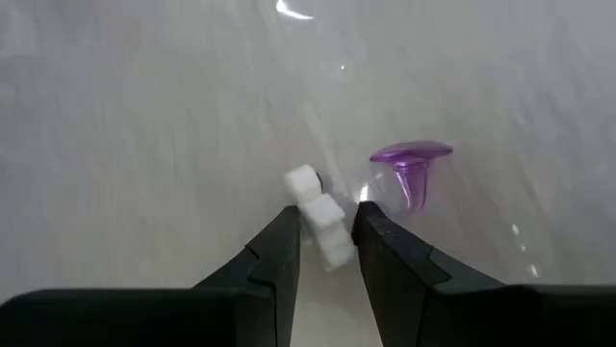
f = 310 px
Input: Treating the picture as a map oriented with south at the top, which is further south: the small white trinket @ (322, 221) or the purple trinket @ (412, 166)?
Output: The purple trinket.
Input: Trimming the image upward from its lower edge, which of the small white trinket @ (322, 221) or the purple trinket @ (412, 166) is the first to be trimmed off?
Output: The small white trinket.
